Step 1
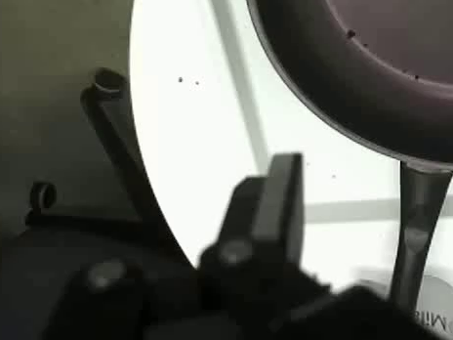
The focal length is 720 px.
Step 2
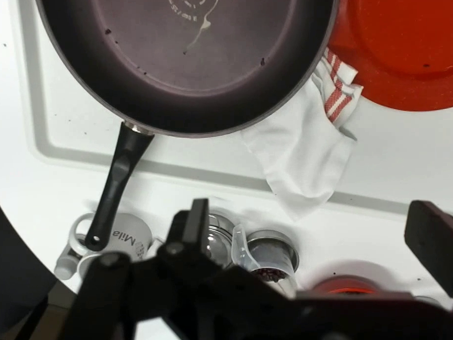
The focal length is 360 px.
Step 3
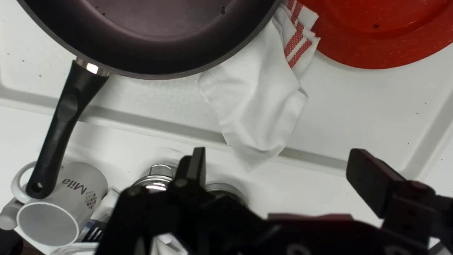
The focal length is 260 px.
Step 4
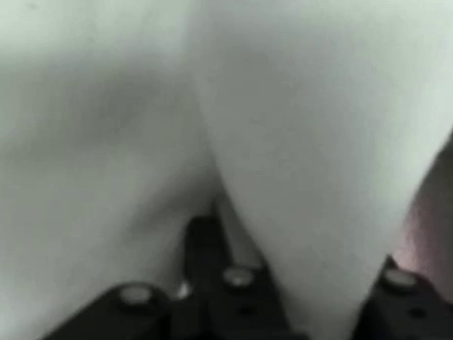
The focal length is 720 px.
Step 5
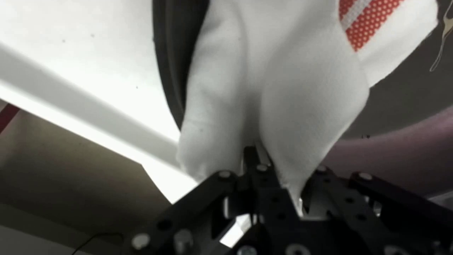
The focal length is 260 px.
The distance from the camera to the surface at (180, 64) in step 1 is 2.0 feet.
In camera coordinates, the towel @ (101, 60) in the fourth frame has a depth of 0.5 feet.
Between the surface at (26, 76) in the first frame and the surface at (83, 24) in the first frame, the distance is 0.7 feet.
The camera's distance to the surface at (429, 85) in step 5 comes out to 0.7 feet.
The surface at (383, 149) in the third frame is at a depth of 1.3 feet.
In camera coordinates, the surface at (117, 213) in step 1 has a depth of 6.4 feet.
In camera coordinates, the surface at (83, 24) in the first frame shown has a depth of 5.2 feet.
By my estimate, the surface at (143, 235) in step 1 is 4.6 feet from the camera.
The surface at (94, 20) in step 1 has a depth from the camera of 5.2 feet.
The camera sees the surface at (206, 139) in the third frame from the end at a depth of 1.3 feet.
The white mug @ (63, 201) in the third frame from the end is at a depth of 1.1 feet.
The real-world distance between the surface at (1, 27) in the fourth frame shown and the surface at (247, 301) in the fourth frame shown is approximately 0.2 feet.
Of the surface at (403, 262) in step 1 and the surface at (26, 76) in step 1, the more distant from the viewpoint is the surface at (26, 76) in step 1.
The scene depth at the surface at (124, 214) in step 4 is 0.5 feet.
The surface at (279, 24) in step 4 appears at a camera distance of 0.4 feet.
